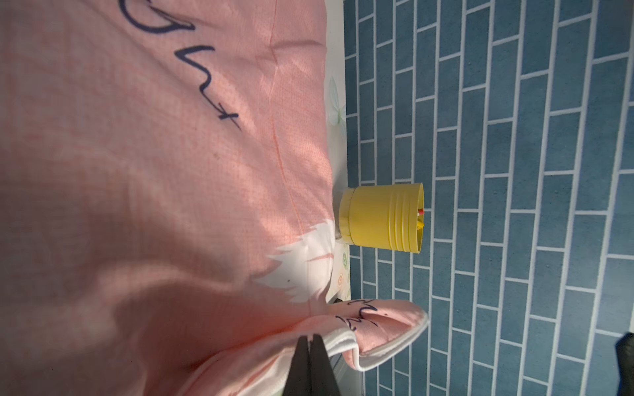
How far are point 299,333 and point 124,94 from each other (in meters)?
0.123

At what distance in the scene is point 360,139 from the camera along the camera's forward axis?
535 mm

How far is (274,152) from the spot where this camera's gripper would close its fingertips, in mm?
95

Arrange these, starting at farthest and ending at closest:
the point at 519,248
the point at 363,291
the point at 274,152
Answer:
the point at 363,291, the point at 519,248, the point at 274,152

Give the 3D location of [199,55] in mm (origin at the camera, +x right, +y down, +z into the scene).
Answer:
(-46, -59, 91)

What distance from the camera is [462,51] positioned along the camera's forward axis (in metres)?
0.412

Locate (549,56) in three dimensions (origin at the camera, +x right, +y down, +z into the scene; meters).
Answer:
(0.385, -0.230, 0.357)

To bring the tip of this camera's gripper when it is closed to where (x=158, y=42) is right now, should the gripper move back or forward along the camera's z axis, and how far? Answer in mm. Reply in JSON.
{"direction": "back", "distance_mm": 19}

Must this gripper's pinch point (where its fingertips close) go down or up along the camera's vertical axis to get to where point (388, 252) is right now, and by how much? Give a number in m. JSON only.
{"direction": "down", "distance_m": 0.050}

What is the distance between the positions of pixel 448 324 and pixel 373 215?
0.327m

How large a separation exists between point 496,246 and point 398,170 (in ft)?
0.756

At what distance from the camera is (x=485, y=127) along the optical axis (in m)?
0.410

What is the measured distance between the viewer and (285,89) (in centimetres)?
15.2

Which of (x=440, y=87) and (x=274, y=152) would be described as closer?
(x=274, y=152)

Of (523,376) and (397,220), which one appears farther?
(523,376)

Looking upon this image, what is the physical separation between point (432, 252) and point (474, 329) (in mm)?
170

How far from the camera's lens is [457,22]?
1.345 feet

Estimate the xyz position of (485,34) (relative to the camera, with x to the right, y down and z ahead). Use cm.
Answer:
(30.9, -28.9, 39.2)

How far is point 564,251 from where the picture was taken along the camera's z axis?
378 millimetres

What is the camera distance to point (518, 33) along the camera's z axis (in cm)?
37.2

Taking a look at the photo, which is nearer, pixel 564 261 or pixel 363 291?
pixel 564 261

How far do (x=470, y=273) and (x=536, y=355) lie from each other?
17.7 centimetres

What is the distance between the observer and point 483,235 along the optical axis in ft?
1.426

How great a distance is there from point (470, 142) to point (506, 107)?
7.2 centimetres

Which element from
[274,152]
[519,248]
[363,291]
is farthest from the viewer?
[363,291]

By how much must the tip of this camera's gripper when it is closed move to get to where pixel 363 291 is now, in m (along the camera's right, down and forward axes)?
(0.138, 0.158, 0.498)

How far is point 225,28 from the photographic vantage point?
10.7 cm
